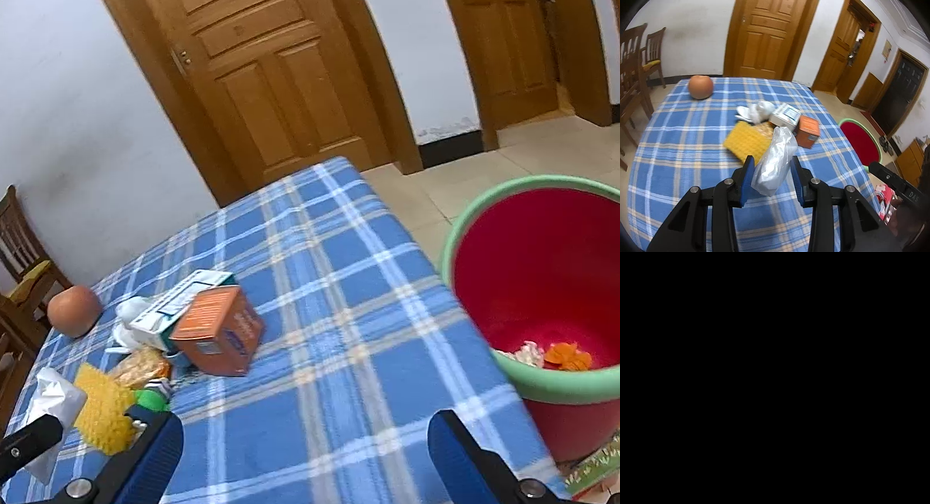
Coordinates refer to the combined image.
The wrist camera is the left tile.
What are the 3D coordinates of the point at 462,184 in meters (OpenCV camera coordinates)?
(0.650, -0.310, 1.451)

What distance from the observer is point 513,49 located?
161.5cm

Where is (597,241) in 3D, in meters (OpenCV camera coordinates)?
(0.315, -0.029, 0.305)

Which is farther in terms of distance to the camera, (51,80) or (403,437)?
(51,80)

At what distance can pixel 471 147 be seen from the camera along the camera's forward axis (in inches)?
63.64

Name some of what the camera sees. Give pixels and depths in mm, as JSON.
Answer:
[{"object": "green toy", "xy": [151, 398], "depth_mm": 234}, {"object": "snack packet", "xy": [139, 366], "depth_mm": 271}]

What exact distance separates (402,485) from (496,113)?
2156 millimetres

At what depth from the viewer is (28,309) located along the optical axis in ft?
4.323

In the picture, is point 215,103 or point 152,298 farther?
point 215,103

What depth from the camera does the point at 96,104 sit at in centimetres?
135.6

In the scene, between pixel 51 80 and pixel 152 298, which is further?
pixel 51 80

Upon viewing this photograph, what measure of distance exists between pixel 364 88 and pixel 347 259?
1.605 meters

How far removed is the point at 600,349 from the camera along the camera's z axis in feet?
1.158

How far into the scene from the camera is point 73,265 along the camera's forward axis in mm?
1754

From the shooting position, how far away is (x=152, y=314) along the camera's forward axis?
0.273m

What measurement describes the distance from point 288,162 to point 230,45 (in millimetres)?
696

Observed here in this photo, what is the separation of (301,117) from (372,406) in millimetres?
1730

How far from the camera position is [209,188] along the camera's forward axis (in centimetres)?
166.4
